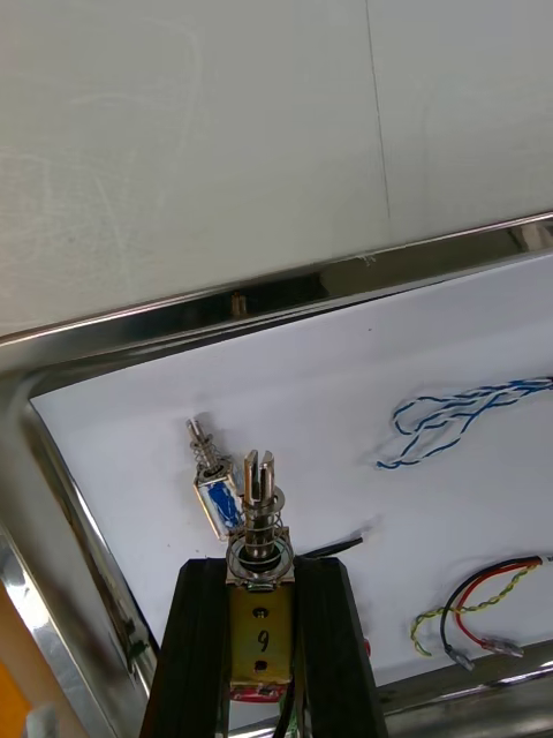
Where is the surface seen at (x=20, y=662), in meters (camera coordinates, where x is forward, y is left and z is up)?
(0.216, 0.119, -0.147)

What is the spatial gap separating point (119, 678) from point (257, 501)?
166 mm

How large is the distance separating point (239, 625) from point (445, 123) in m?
0.161

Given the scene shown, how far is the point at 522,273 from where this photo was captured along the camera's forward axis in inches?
6.62

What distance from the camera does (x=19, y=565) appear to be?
0.159 metres

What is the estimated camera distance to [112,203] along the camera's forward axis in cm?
15.1

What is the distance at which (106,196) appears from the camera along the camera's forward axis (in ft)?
0.493

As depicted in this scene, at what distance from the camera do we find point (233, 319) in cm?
13.6

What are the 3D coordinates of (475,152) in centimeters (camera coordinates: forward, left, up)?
(15.6, -7.3, 7.1)

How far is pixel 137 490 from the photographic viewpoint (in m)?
0.185

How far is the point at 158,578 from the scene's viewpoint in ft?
0.659

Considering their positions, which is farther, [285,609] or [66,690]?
[66,690]

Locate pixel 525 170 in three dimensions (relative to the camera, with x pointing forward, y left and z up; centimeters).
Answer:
(15.9, -9.2, 6.7)

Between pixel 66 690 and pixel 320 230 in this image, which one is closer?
pixel 320 230

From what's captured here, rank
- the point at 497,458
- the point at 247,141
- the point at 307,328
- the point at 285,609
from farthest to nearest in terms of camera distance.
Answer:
1. the point at 497,458
2. the point at 307,328
3. the point at 247,141
4. the point at 285,609

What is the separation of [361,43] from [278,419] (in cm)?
13.2

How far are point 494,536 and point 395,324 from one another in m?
0.120

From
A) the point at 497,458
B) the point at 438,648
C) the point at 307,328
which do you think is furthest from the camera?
the point at 438,648

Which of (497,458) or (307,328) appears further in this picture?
(497,458)

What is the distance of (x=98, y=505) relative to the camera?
186 millimetres

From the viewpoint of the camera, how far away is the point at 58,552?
177 millimetres

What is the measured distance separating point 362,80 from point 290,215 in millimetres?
48

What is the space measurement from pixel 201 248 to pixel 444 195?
0.088m
